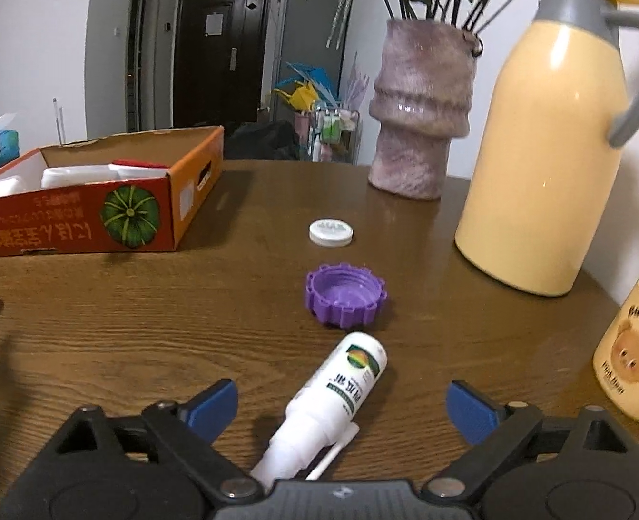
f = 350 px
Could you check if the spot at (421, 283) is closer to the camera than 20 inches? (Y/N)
Y.
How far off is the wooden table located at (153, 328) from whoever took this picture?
8.4 inches.
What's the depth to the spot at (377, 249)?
12.9 inches.
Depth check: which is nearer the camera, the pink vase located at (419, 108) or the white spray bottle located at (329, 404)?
The white spray bottle.
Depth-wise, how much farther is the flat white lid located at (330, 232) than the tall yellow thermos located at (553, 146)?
3.9 inches.
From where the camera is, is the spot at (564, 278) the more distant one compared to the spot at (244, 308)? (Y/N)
Y.
